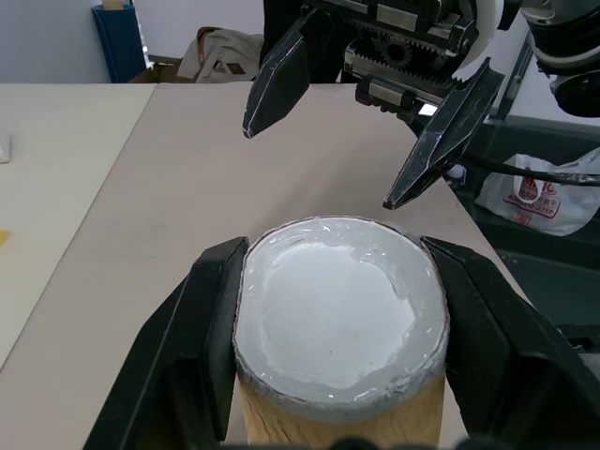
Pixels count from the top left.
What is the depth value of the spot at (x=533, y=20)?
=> 25.3 cm.
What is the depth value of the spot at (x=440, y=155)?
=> 11.8 cm.
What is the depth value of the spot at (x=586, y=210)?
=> 120.2 cm.
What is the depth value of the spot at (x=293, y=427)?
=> 6.9 cm.
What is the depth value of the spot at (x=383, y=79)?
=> 17.0 cm.
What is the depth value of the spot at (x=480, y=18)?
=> 14.7 cm.
